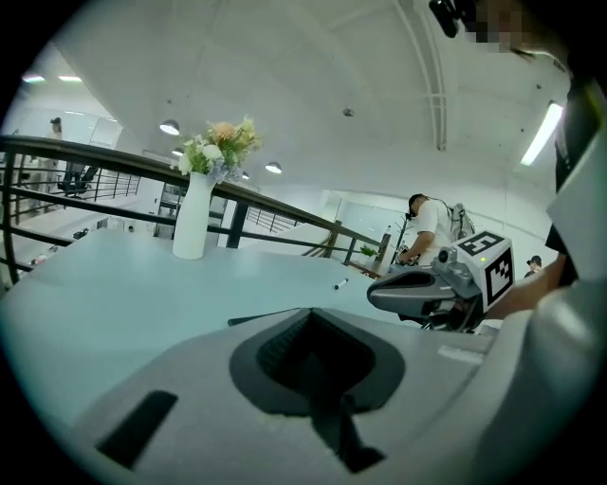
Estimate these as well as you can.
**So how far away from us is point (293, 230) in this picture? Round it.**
3.0 meters

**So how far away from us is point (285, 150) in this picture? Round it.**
4.5 meters

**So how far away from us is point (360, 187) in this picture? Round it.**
3.4 meters

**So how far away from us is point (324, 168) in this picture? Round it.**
4.1 meters

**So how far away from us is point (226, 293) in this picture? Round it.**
0.3 meters

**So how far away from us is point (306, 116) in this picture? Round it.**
2.9 meters

